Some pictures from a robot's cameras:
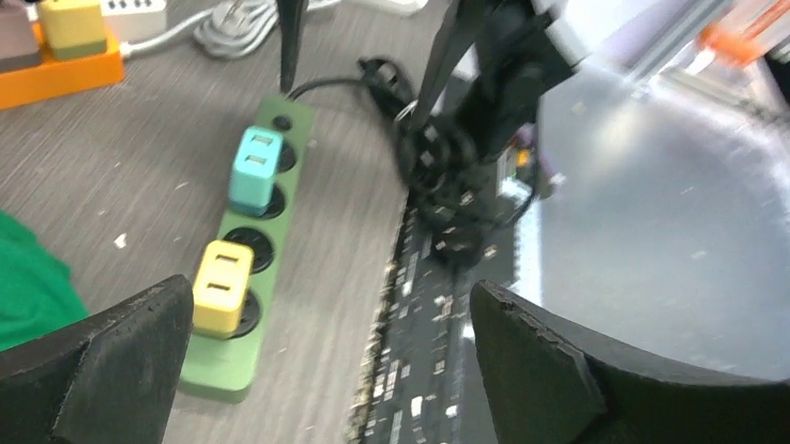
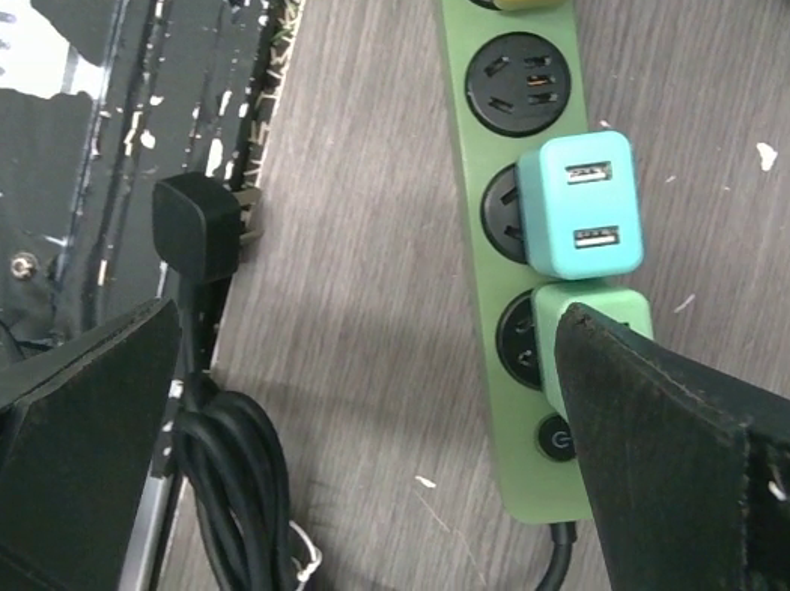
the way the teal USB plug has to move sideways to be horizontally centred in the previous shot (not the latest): right.
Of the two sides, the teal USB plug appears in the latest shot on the right.
